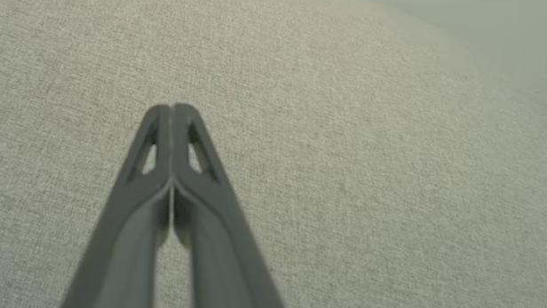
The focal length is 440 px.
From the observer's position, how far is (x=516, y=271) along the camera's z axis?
0.303 meters

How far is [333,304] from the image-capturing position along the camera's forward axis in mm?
229

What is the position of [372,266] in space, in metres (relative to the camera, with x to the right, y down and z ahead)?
(0.048, 0.057, 0.251)

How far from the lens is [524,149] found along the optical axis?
0.397 meters

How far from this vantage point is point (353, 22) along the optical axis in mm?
419

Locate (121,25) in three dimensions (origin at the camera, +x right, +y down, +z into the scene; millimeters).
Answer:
(-92, -80, 251)

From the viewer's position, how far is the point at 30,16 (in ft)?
0.723

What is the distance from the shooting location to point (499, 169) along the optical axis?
0.357 meters

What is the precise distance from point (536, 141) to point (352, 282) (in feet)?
0.864

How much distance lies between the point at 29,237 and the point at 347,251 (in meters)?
0.157

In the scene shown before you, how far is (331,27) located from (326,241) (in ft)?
0.684

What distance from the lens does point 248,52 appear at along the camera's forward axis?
0.296 metres

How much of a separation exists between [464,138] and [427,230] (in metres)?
0.107

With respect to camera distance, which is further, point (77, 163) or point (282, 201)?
point (282, 201)

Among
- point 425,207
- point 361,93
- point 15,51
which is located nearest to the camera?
point 15,51

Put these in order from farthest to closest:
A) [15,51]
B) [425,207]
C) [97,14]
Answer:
[425,207]
[97,14]
[15,51]

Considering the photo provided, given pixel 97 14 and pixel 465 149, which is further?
pixel 465 149

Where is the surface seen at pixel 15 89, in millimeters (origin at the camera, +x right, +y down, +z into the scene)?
(-127, -31, 192)

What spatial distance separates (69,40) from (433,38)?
39.1cm

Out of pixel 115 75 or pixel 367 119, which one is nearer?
pixel 115 75

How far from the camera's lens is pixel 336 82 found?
324 millimetres

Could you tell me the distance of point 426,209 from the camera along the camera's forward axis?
0.291 metres

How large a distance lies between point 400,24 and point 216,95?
29.5 cm
